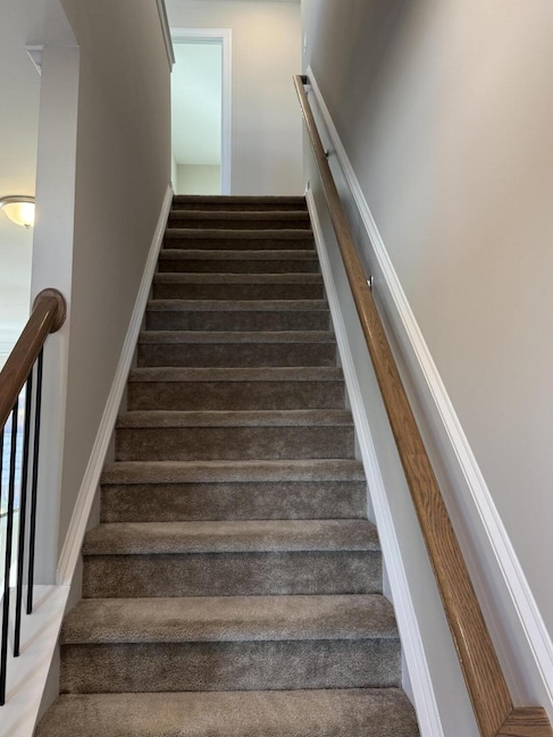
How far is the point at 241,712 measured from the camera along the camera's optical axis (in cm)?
159

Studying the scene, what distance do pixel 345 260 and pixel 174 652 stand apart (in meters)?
1.25

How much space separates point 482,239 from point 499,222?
0.08 meters

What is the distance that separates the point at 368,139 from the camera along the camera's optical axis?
7.21ft

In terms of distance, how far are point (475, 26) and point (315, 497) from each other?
1.53m

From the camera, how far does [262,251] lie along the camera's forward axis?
3593mm

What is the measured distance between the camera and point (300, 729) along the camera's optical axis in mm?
1531

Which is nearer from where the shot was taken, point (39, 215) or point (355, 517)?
point (39, 215)

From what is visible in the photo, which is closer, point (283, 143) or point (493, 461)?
point (493, 461)

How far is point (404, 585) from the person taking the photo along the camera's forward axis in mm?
1771

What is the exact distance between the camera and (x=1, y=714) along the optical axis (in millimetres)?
1494

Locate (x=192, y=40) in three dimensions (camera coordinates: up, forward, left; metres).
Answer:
(2.97, 5.40, 0.76)

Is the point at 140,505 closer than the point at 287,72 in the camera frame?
Yes

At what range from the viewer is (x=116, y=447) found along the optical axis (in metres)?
2.40

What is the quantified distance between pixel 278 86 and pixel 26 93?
3.68m

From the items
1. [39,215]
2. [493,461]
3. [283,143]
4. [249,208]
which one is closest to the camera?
[493,461]

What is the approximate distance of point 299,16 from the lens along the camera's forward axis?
536 cm

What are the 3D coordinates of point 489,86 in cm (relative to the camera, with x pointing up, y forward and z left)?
(53, 113, -40)

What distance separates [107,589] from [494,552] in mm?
1267

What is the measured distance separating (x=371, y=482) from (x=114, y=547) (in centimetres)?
86

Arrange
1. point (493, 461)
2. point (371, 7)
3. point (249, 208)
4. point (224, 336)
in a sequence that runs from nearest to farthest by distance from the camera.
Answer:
1. point (493, 461)
2. point (371, 7)
3. point (224, 336)
4. point (249, 208)

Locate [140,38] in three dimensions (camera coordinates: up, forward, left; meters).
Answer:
(1.60, 2.90, 0.66)

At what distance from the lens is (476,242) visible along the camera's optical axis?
1.22 metres
